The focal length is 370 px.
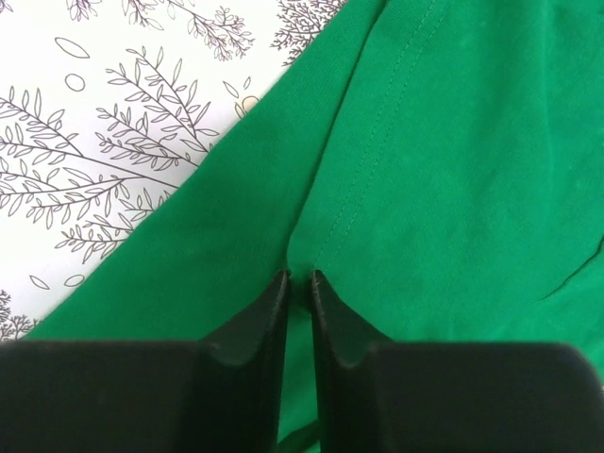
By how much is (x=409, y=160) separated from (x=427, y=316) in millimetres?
68

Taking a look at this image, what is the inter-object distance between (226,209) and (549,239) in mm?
143

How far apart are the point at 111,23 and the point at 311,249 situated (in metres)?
0.108

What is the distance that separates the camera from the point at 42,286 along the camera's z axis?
0.138 m

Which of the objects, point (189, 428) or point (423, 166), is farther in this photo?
point (423, 166)

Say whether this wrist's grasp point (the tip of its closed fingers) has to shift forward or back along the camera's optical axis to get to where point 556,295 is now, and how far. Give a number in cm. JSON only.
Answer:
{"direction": "forward", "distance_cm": 2.4}

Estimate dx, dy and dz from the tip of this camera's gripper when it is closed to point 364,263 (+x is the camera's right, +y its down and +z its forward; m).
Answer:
(0.027, -0.005, 0.005)

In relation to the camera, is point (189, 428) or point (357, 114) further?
point (357, 114)

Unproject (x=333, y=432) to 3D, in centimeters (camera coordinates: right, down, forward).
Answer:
(0.6, 3.6, 6.5)

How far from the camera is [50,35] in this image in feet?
0.409

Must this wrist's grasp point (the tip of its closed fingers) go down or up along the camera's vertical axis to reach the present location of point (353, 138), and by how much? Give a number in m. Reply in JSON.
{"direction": "up", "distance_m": 0.055}

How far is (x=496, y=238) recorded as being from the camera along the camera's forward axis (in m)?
0.158

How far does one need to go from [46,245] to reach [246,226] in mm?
74

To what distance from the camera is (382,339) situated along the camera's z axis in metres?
0.083

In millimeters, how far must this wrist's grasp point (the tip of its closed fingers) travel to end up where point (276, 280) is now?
18

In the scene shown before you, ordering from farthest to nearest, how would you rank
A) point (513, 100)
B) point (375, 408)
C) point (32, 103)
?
point (513, 100) → point (32, 103) → point (375, 408)

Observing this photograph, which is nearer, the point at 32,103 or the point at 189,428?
the point at 189,428

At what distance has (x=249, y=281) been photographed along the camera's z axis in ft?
0.484

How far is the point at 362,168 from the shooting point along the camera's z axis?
0.146 meters

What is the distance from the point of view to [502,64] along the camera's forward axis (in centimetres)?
14.7

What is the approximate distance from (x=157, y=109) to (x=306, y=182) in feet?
0.201

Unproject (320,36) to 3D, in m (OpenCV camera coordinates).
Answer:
(0.007, -0.074, 0.140)

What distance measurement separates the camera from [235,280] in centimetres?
14.6

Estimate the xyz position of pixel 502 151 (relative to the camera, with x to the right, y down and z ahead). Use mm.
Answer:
(83, -33, 152)

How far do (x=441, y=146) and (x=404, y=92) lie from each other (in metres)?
0.027

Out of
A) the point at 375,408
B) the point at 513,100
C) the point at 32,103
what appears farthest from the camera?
the point at 513,100

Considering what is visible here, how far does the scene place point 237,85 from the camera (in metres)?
0.140
